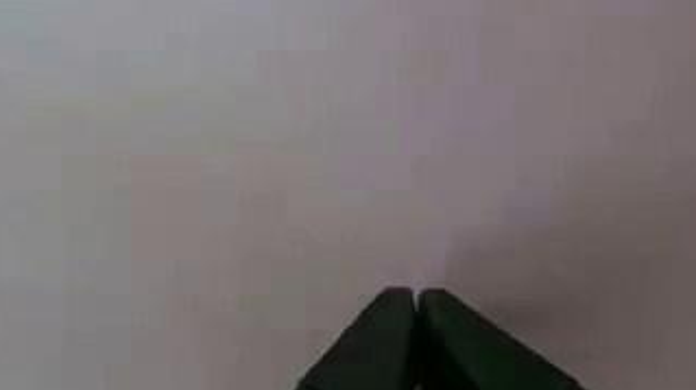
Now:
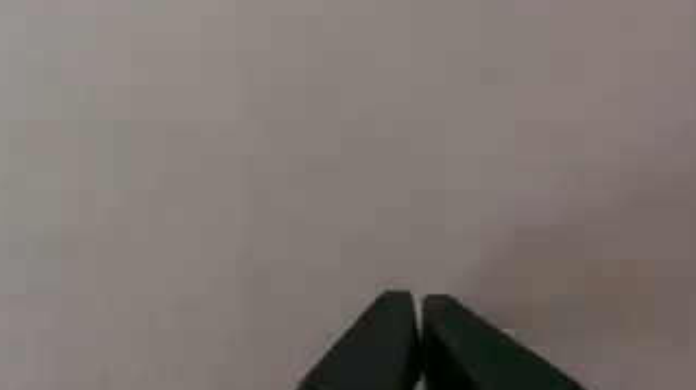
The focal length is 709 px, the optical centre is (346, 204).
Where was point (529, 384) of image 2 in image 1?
on the gripper
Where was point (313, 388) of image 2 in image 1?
on the gripper
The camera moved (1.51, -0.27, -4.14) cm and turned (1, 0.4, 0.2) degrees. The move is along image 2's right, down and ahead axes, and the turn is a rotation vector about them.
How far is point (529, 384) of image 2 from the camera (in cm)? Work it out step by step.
In image 1: it moves with the camera, so can't triangulate
Estimated depth ≈ 7.3 cm
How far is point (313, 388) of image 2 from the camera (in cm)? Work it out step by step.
In image 1: it moves with the camera, so can't triangulate
Estimated depth ≈ 7.2 cm
